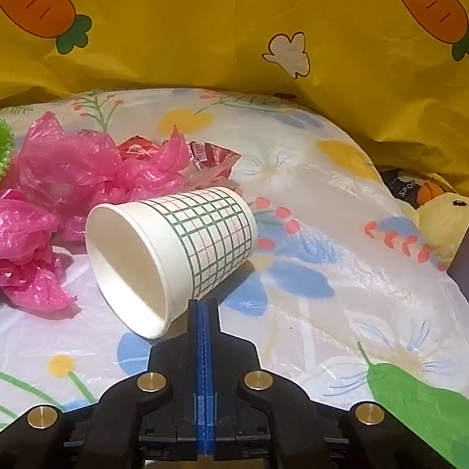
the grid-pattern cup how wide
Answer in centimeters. Approximately 6 cm
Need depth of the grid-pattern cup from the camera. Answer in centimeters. Approximately 15 cm
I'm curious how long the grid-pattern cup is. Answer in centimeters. Approximately 9 cm
